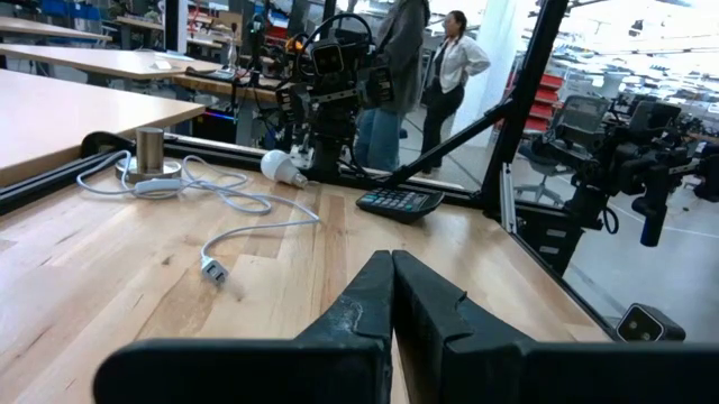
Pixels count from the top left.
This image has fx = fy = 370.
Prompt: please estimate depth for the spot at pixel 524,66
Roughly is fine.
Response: Depth: 71 centimetres.

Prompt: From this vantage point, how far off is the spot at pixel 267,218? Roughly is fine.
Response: It's about 55 centimetres away.

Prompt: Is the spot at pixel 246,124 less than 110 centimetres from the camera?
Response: no

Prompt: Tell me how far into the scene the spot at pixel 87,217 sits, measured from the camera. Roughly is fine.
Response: 45 centimetres, roughly.

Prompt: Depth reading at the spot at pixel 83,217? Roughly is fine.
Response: The depth is 45 centimetres.

